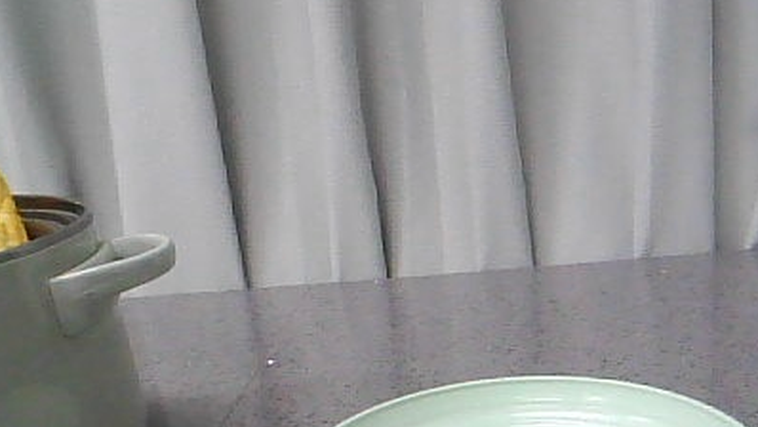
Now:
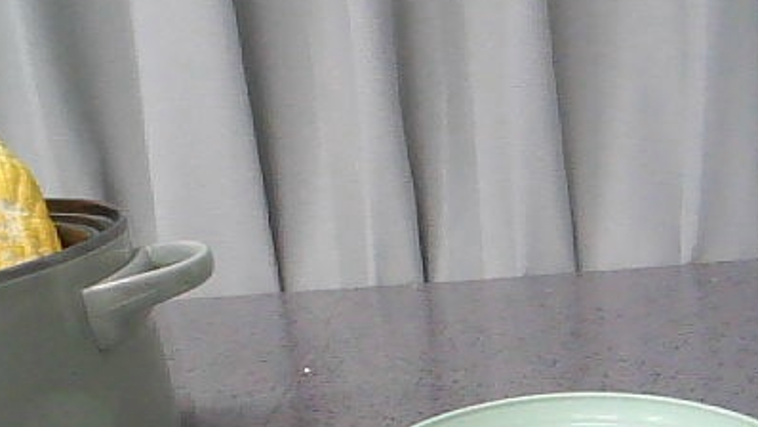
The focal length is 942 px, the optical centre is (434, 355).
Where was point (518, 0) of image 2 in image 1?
[474, 4]
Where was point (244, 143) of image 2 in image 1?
[209, 143]
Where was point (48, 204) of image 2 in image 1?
[15, 201]
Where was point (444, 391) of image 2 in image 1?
[402, 379]
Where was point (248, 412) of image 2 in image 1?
[213, 402]
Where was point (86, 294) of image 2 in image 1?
[53, 283]
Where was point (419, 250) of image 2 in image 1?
[382, 247]
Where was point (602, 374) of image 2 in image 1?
[553, 362]
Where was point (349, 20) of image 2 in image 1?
[310, 23]
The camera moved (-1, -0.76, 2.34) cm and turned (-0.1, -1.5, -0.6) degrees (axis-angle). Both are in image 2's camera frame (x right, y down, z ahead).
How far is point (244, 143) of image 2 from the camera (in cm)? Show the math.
Match in image 1: (209, 143)
Lens distortion: small
With the camera's turn undone = (209, 143) rotated by (0.1, 1.5, 0.6) degrees = (237, 140)
Disparity in x = 237 - 244 = -7 px, too small to triangulate
Depth ≈ 76.6 cm
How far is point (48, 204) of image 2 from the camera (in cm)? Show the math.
Match in image 1: (15, 201)
Lens distortion: small
With the camera's turn undone = (15, 201) rotated by (0.1, 1.5, 0.6) degrees = (46, 197)
Disparity in y = 197 - 204 = -7 px, too small to triangulate
Depth ≈ 47.6 cm
